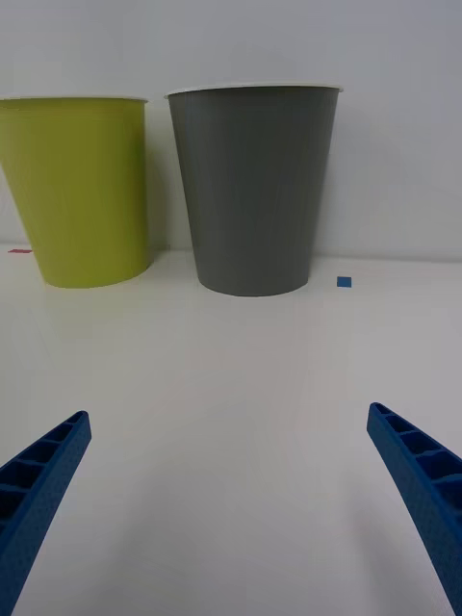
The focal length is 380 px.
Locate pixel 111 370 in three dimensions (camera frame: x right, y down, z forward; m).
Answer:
(-0.105, 0.054, 0.333)

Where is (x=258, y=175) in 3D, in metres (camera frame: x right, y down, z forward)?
(0.030, -0.140, 0.396)

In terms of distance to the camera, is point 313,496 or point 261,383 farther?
point 261,383

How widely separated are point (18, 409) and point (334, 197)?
0.483m

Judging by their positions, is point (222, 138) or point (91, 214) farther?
point (91, 214)

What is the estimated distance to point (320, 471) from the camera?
23.0cm

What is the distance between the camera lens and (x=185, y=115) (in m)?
0.392

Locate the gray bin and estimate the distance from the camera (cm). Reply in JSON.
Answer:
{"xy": [252, 189], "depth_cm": 40.3}

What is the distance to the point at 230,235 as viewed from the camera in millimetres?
435

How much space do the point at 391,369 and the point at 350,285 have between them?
188 millimetres

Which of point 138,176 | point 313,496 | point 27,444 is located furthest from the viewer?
point 138,176

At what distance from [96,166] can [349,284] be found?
347mm

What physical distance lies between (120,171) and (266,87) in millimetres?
209

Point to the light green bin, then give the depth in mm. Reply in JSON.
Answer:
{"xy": [81, 192], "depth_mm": 453}

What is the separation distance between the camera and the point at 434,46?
1.507ft

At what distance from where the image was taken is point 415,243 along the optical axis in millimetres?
564

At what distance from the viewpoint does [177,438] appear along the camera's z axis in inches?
10.16

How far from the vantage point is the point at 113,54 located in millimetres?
537

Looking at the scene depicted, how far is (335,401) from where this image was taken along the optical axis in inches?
11.30
